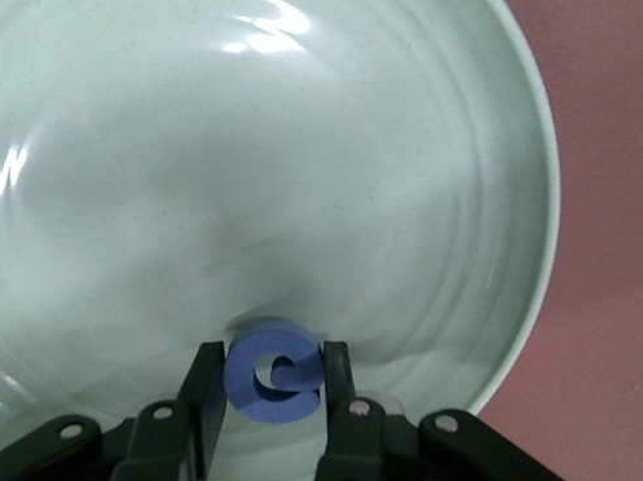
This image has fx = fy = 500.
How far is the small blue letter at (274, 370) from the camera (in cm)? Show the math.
True size ≈ 3.1 cm
Opposite edges: (274, 320), (274, 423)
Size in pixels = 423 - 320 = 103 px
Depth = focal length · true size / size in pixels = 500 · 3.1 / 103 = 15.0 cm
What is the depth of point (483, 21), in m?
0.125
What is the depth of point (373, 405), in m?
0.117
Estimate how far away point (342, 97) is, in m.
0.146
